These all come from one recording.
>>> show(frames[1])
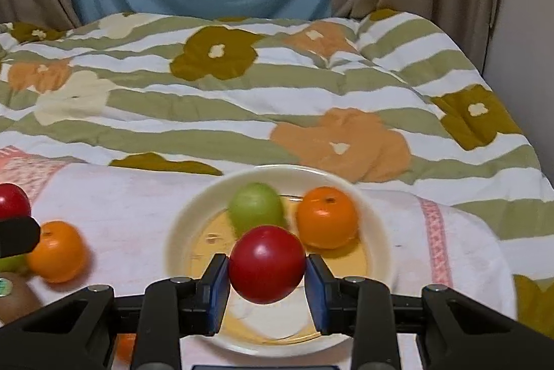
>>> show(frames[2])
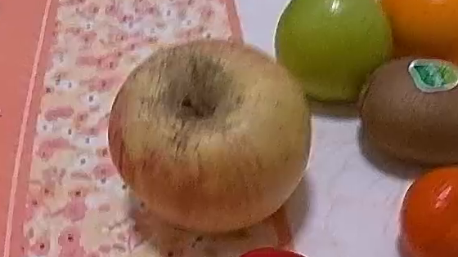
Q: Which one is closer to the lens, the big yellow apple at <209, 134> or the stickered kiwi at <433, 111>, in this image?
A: the big yellow apple
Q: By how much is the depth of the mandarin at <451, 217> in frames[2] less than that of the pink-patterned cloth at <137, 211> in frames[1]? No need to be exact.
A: 182 millimeters
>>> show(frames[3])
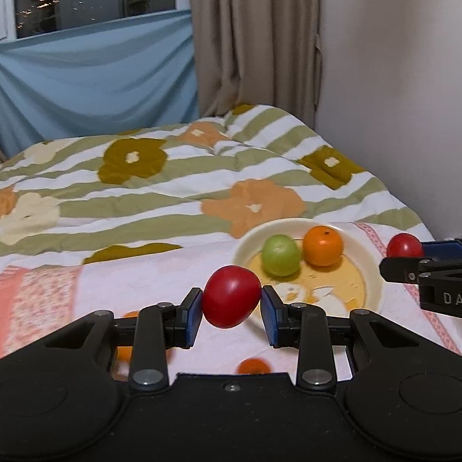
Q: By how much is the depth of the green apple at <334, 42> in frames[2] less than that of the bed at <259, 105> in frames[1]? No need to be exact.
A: 582 millimeters
